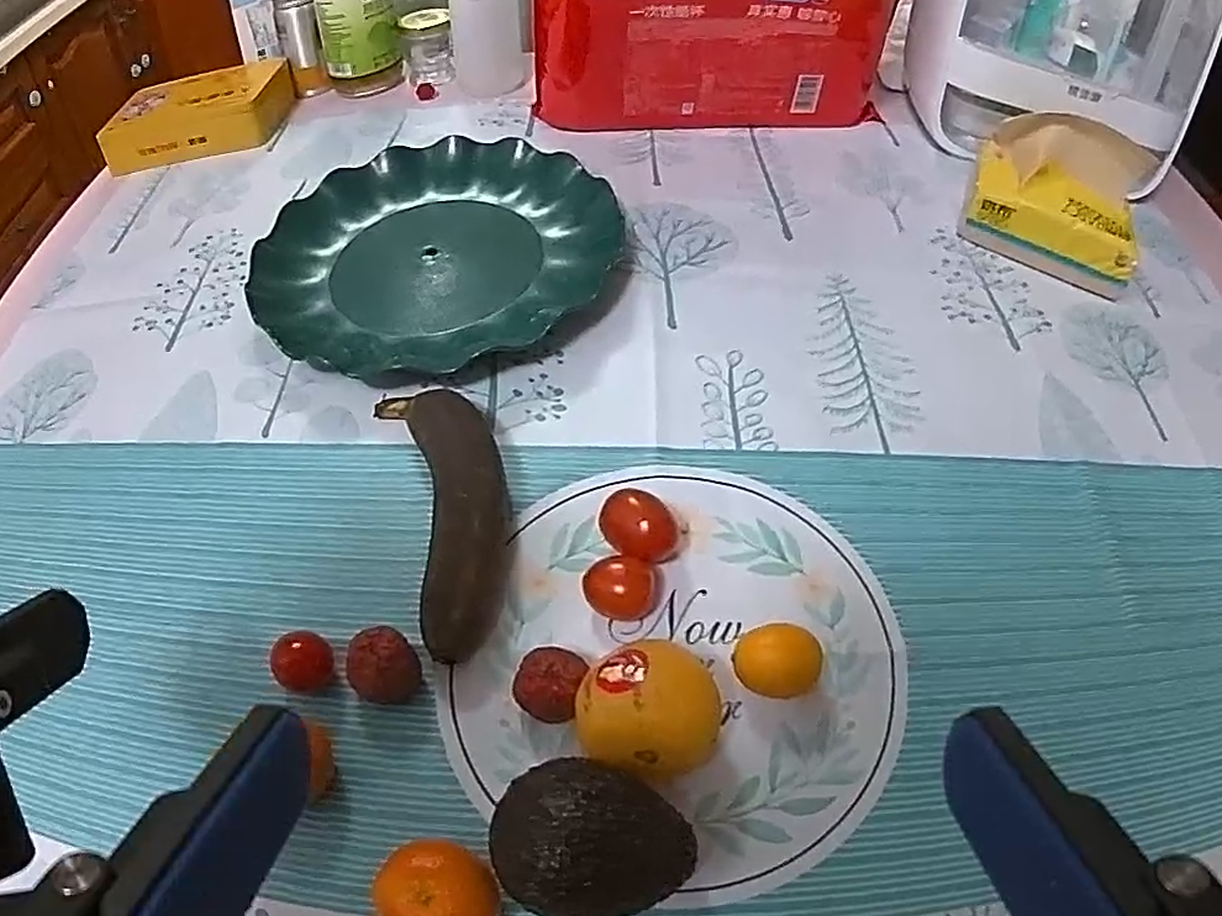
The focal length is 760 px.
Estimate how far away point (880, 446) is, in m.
0.386
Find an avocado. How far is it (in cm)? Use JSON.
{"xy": [591, 841], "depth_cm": 22.5}
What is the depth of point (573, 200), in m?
0.478
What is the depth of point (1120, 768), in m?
0.283
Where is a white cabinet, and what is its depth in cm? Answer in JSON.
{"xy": [1076, 14], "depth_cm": 47.2}
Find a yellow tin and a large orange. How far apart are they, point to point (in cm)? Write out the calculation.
Yellow tin: pixel (196, 116), depth ≈ 53.2 cm
Large orange: pixel (647, 711), depth ≈ 25.4 cm
Difference in the image plane ≈ 56.5 cm
Depth difference = 53.2 − 25.4 = 27.8 cm
Distance = √(difference in the image plane² + depth difference²) = √(56.5² + 27.8²) = 63.0 cm
